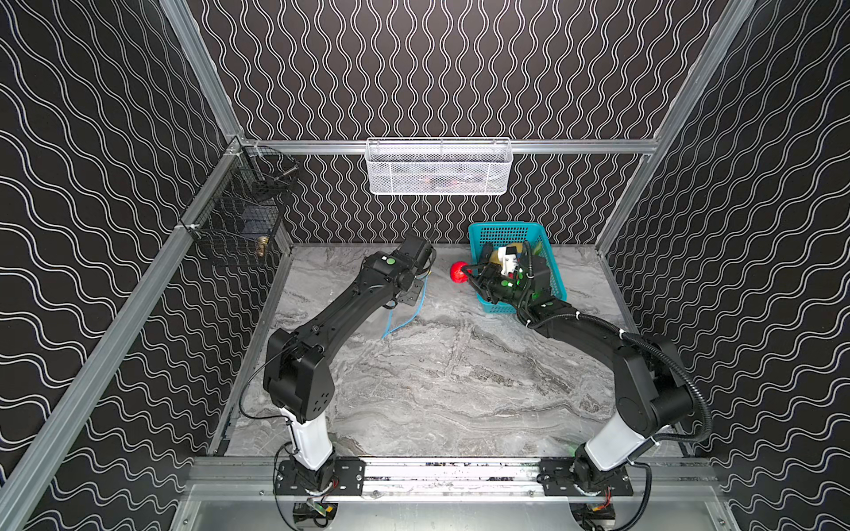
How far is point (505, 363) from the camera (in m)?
0.940
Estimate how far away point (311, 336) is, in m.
0.487
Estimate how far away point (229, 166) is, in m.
0.865
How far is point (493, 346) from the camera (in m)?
0.978
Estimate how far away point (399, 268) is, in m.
0.597
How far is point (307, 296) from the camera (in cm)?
108.7
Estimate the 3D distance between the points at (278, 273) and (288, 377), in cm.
81.0
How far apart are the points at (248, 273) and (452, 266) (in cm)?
63.3
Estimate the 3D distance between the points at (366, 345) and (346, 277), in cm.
27.4
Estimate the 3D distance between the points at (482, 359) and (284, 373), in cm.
58.7
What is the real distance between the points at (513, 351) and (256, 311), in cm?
82.7
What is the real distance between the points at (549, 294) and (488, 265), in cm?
15.8
